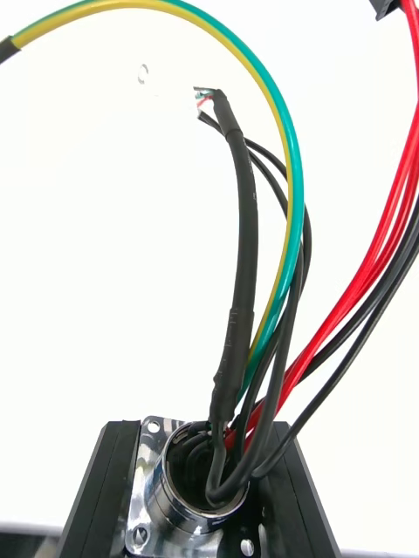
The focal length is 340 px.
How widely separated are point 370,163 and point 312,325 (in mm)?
88

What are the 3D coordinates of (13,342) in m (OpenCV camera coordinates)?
(-0.139, 0.047, 0.245)

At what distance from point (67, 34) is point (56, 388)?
0.732ft

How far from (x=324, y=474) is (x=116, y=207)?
0.21m

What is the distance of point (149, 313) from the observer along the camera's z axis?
0.692ft

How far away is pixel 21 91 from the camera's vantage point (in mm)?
181

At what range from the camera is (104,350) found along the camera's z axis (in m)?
0.23

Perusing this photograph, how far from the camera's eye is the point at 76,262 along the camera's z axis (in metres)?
0.21

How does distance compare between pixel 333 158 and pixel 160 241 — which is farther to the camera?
pixel 160 241

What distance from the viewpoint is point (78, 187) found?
0.633 ft

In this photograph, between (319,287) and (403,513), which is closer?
(319,287)

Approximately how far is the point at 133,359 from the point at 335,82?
7.52 inches

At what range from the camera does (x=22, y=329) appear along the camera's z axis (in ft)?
0.78

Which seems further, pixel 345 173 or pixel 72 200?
pixel 72 200

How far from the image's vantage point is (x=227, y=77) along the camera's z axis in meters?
0.16

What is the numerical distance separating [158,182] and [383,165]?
0.11 m

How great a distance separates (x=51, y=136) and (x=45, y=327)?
4.88 inches

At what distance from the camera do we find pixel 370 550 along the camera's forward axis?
0.779 feet

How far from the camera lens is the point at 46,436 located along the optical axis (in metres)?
0.27

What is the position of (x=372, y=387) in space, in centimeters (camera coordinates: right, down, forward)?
(9.5, 6.3, 19.4)

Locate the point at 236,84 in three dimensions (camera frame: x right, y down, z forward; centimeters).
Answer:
(1.4, -9.0, 15.8)
